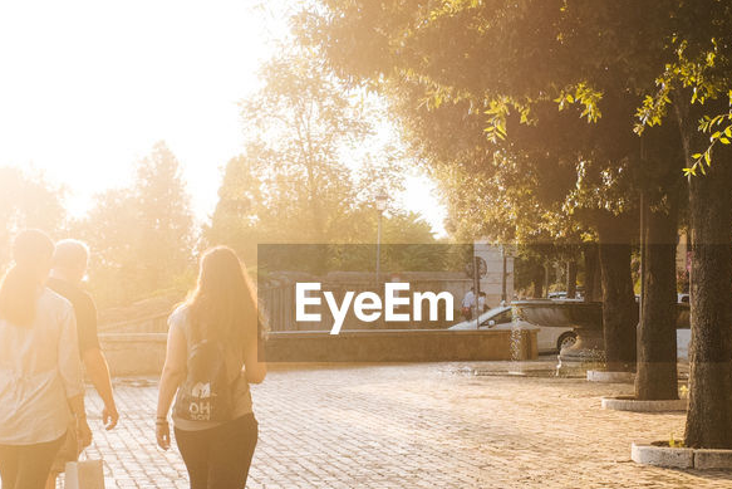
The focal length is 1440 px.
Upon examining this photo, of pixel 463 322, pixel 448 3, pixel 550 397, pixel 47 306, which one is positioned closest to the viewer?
pixel 47 306

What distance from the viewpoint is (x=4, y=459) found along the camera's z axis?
787cm

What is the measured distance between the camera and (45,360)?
7939mm

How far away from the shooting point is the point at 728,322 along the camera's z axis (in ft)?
44.0

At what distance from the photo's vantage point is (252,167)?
178 ft

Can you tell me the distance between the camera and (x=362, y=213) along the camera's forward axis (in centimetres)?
5503

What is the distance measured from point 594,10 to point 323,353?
24.2 metres

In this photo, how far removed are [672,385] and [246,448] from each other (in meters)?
12.3

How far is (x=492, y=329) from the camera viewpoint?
35.5 meters

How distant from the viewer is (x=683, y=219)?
20.3 meters

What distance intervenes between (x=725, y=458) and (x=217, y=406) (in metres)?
6.53

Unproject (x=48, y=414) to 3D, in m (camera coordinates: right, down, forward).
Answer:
(-1.69, 0.91, 7.84)

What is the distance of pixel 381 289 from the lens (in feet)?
163

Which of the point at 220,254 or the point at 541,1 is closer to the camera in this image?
the point at 220,254

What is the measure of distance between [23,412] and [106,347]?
751 inches

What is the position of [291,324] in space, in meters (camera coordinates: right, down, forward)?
(-2.35, 2.58, 46.22)

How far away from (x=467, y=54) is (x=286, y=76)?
25289 millimetres

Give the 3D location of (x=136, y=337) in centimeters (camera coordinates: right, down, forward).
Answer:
(-432, 177, 2761)

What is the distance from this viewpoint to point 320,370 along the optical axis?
31.1m

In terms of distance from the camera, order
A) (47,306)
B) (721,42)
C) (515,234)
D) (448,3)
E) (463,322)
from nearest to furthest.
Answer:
(47,306), (721,42), (448,3), (515,234), (463,322)

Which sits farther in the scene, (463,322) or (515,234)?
(463,322)

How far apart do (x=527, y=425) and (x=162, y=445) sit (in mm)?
9700

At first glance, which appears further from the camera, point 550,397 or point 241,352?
point 550,397
